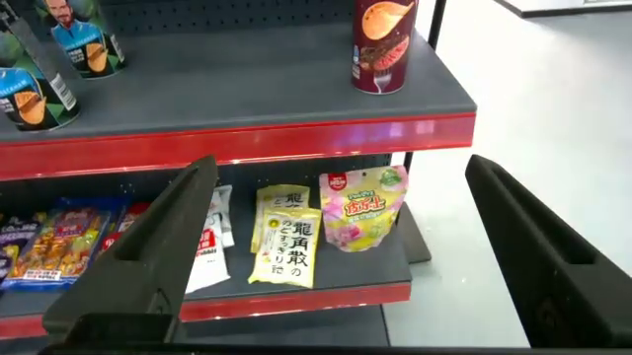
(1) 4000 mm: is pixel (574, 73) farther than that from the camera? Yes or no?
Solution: no
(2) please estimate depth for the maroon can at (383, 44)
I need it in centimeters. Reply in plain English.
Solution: In camera coordinates, the maroon can at (383, 44) has a depth of 34.7 cm.
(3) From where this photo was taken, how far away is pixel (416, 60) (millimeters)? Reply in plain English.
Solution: Pixel (416, 60) is at a depth of 452 mm.
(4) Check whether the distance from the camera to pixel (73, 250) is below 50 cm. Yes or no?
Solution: no
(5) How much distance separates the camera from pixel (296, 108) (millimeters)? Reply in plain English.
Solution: The z-distance from the camera to pixel (296, 108) is 364 mm.
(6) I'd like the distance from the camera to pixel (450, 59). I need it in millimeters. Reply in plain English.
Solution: The camera sees pixel (450, 59) at a depth of 2438 mm.
